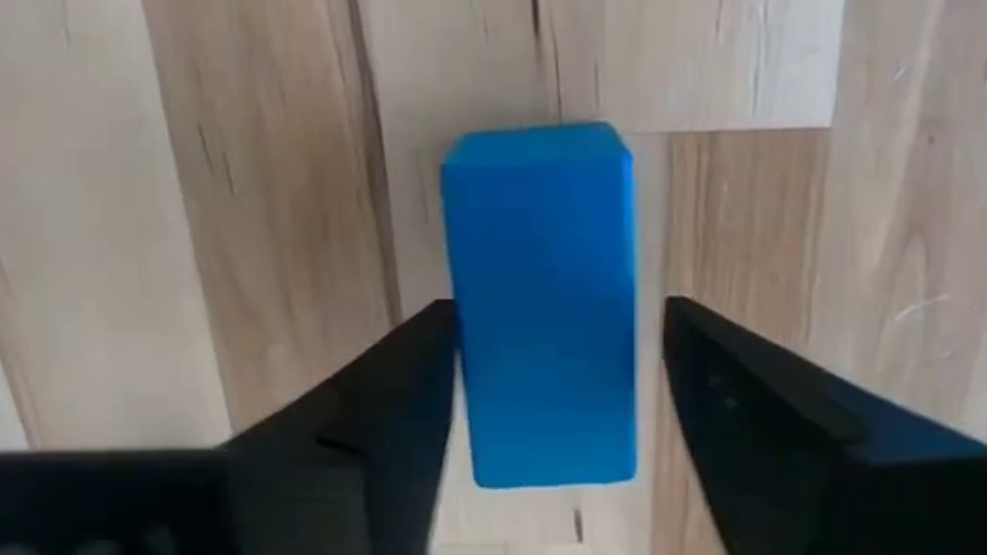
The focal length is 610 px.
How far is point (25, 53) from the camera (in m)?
0.120
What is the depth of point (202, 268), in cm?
13.1
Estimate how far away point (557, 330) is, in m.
0.097
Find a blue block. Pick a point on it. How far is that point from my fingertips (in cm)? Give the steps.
Where the fingertips would meet: pixel (569, 323), depth ≈ 10.9 cm
Blue block: pixel (532, 181), depth ≈ 9.1 cm
Forward = object depth - fingertip depth = 9.1 - 10.9 = -1.8 cm
Right of the fingertips ≈ -0.7 cm
Down from the fingertips ≈ -2.4 cm
Distance = √(forward² + right² + down²) = √((-1.8)² + (-0.7)² + (-2.4)²) = 3.1 cm
